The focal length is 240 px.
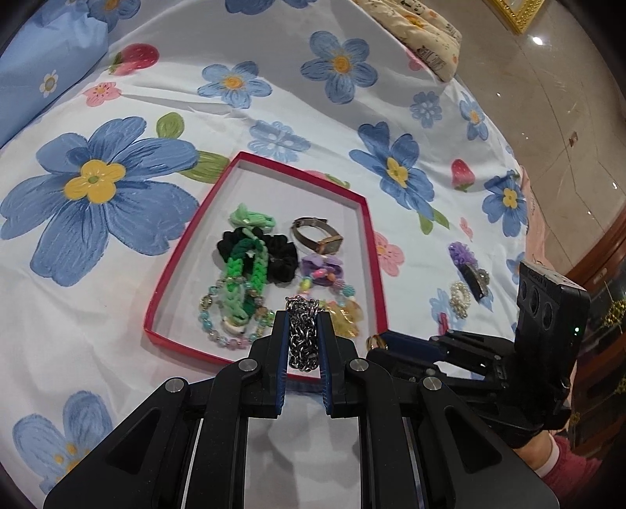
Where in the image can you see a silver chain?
(302, 333)

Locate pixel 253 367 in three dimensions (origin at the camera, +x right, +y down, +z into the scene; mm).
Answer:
(-17, 38, 77)

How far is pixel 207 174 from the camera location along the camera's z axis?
288mm

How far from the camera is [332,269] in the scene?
0.255m

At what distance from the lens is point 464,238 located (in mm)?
578

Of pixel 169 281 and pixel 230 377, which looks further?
pixel 169 281

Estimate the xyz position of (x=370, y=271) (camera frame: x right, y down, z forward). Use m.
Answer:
(0.086, 0.017, 0.293)

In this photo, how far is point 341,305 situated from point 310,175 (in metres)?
0.213

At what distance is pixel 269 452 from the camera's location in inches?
4.56

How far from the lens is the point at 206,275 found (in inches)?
8.44

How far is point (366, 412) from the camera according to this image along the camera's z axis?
0.057 meters

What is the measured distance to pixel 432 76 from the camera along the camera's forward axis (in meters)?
0.422

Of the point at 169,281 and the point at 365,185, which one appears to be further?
the point at 365,185

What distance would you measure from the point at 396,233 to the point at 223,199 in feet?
0.942

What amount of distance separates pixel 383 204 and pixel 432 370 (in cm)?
34.9

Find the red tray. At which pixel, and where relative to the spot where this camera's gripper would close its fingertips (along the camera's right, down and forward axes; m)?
(371,252), offset (0.091, -0.041, 0.176)

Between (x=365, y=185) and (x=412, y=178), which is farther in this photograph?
(x=412, y=178)

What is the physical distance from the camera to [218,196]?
0.277 m

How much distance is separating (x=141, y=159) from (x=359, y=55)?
18.74 inches
